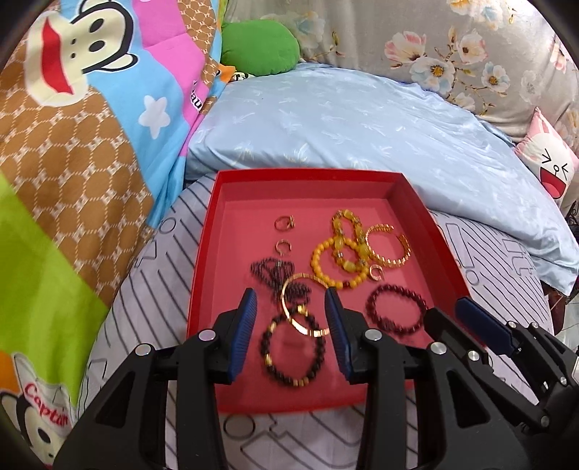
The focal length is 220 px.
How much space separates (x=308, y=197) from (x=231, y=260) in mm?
129

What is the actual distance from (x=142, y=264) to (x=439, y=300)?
332 millimetres

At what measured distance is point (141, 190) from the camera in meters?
0.228

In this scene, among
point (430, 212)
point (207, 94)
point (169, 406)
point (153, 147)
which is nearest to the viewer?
point (169, 406)

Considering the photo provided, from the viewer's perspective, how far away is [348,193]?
0.943 feet

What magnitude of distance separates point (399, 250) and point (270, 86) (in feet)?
1.846

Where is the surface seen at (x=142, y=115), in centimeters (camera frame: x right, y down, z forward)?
(-18.3, -15.0, 20.3)

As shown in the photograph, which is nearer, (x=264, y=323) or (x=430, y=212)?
(x=264, y=323)

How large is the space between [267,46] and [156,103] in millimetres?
639

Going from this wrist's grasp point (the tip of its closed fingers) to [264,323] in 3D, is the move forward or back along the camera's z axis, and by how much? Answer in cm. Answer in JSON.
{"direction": "forward", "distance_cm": 5.6}

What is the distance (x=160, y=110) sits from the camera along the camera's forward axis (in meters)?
0.234

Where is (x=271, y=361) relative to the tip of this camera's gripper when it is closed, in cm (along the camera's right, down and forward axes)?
(-1.4, 6.9, 3.1)

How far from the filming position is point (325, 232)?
25.7 centimetres

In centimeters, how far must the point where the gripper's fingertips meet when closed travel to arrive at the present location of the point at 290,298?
7.1

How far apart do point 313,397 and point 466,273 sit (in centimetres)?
24.1

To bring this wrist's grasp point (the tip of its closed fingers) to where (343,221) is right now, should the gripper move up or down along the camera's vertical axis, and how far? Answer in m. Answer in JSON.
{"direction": "up", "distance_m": 0.051}

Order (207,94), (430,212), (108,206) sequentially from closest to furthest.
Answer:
(108,206) → (430,212) → (207,94)

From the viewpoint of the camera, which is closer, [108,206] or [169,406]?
[169,406]

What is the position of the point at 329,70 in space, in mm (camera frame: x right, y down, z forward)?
(167, -676, 719)

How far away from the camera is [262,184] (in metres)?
0.267

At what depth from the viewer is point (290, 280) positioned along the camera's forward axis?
0.204 m

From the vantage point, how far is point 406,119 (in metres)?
0.452

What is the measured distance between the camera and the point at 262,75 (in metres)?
0.650

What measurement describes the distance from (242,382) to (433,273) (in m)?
0.220

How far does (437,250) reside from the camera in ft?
0.668

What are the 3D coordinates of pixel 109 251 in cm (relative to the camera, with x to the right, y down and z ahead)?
(-19.2, 1.7, 18.1)

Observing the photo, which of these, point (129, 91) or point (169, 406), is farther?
point (129, 91)
